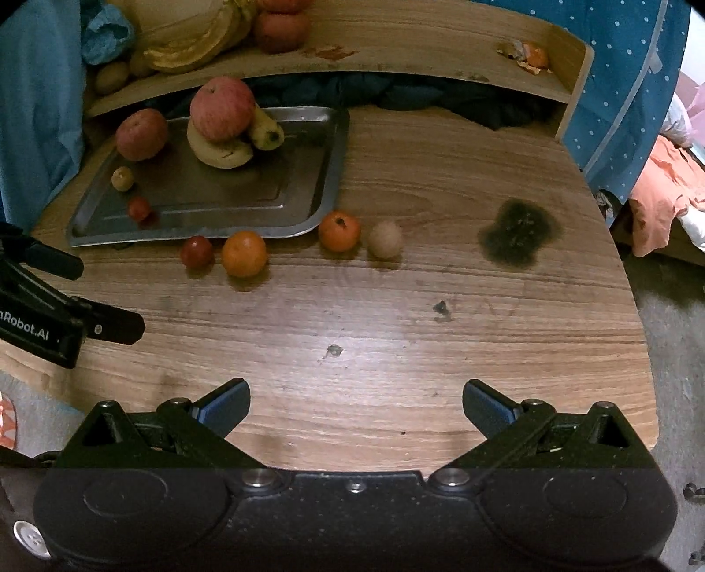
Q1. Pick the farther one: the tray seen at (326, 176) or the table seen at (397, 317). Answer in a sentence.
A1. I'd go with the tray.

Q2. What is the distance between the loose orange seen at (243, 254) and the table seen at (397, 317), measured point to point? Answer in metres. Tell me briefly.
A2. ~0.111 m

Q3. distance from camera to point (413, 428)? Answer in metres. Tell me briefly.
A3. Somewhere near 0.181 m.

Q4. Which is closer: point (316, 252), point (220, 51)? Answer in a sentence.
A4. That would be point (316, 252).

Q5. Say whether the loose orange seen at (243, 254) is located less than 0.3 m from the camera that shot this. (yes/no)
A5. yes

